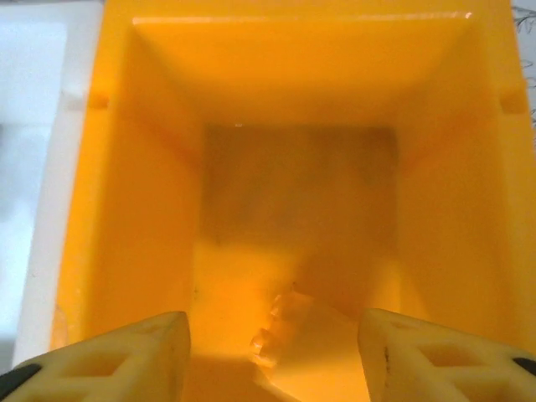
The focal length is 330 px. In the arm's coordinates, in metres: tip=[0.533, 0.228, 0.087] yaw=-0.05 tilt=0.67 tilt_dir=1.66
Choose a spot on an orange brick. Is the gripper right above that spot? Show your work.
Orange brick: pixel (314, 352)
Going straight down, the gripper lands at: (284, 310)
Offset right in the picture ≈ 0.011 m
Offset up in the picture ≈ -0.014 m
Picture right, in the arm's axes = (cos(yaw), sin(yaw)) = (cos(-0.05), sin(-0.05)) = (0.999, -0.050)
Picture up, in the arm's axes = (-sin(yaw), cos(yaw)) = (0.050, 0.999)
Move = offset right × picture right + offset up × picture up = 0.011 × (0.999, -0.050) + (-0.014) × (0.050, 0.999) = (0.010, -0.015) m
Target = tip + move = (0.533, 0.228) + (0.010, -0.015) = (0.543, 0.213) m
Distance to move = √(0.010² + (-0.015)²) = 0.018 m
Lined up (within 0.02 m)? 0.018 < 0.02, so yes
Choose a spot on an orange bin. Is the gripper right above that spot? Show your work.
Orange bin: pixel (293, 75)
Going straight down, the gripper lands at: (284, 310)
Offset right in the picture ≈ 0.008 m
Offset up in the picture ≈ 0.084 m
Picture right, in the arm's axes = (cos(yaw), sin(yaw)) = (cos(-0.05), sin(-0.05)) = (0.999, -0.050)
Picture up, in the arm's axes = (-sin(yaw), cos(yaw)) = (0.050, 0.999)
Move = offset right × picture right + offset up × picture up = 0.008 × (0.999, -0.050) + 0.084 × (0.050, 0.999) = (0.012, 0.084) m
Target = tip + move = (0.533, 0.228) + (0.012, 0.084) = (0.545, 0.312) m
Distance to move = √(0.012² + 0.084²) = 0.085 m
Lined up (within 0.02 m)? 0.085 ≥ 0.02, so no
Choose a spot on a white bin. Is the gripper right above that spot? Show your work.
White bin: pixel (33, 167)
Going straight down, the gripper lands at: (284, 310)
Offset right in the picture ≈ -0.139 m
Offset up in the picture ≈ 0.074 m
Picture right, in the arm's axes = (cos(yaw), sin(yaw)) = (cos(-0.05), sin(-0.05)) = (0.999, -0.050)
Picture up, in the arm's axes = (-sin(yaw), cos(yaw)) = (0.050, 0.999)
Move = offset right × picture right + offset up × picture up = -0.139 × (0.999, -0.050) + 0.074 × (0.050, 0.999) = (-0.135, 0.081) m
Target = tip + move = (0.533, 0.228) + (-0.135, 0.081) = (0.398, 0.309) m
Distance to move = √((-0.135)² + 0.081²) = 0.157 m
Lined up (within 0.02 m)? 0.157 ≥ 0.02, so no
